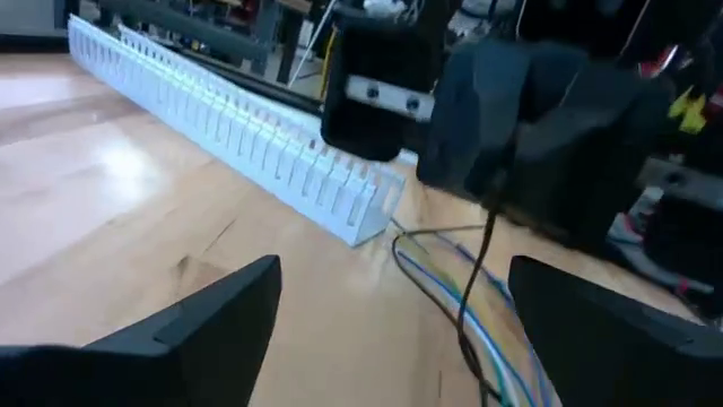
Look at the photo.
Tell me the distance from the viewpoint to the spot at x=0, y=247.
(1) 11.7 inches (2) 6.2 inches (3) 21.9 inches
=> 2
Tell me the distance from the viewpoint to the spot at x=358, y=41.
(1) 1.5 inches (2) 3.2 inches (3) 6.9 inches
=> 3
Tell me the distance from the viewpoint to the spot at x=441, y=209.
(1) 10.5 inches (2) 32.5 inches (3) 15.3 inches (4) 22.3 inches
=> 3
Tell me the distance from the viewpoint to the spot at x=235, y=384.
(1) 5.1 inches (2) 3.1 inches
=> 2
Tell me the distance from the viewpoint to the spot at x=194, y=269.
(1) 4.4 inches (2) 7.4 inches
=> 2
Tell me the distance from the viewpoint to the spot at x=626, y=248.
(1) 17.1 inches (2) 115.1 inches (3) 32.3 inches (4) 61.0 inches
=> 1
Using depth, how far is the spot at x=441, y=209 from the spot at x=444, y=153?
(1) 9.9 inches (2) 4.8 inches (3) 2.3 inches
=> 1
